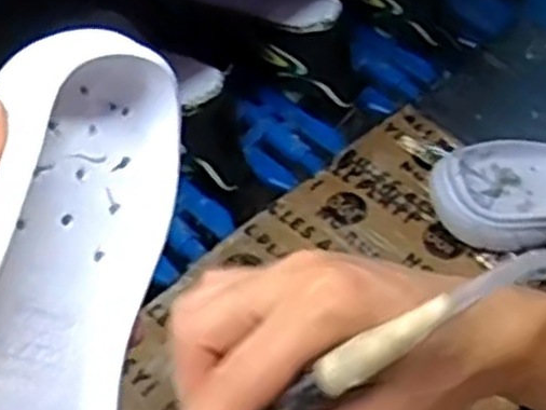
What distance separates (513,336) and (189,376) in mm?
124

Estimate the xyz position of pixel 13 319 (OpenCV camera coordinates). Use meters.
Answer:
(-0.101, 0.044, 0.332)

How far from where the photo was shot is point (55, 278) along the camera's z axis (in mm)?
349

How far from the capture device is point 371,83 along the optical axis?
32.95 inches

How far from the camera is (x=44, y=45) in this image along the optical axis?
35.9cm

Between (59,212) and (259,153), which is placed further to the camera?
(259,153)

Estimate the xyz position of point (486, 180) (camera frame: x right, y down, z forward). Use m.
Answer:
(0.178, -0.021, 0.692)

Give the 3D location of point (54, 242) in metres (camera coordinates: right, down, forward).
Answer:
(-0.090, 0.015, 0.351)

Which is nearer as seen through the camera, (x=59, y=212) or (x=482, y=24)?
(x=59, y=212)

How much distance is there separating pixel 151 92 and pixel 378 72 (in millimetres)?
509

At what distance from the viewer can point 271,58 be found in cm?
78.2

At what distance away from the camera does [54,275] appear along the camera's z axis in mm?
349

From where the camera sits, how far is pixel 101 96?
37.6cm

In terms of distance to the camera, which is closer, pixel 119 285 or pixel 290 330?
pixel 290 330

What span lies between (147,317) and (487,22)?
514mm

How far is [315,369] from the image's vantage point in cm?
28.7

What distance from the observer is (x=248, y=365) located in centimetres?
28.8

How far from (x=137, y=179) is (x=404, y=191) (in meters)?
0.377

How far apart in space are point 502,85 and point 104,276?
54.8 cm

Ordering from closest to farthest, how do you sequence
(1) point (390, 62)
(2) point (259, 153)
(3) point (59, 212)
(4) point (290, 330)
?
(4) point (290, 330)
(3) point (59, 212)
(2) point (259, 153)
(1) point (390, 62)

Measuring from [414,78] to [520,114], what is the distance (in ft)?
0.404

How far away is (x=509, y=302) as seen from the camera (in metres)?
0.337

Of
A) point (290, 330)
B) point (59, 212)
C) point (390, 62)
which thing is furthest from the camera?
point (390, 62)
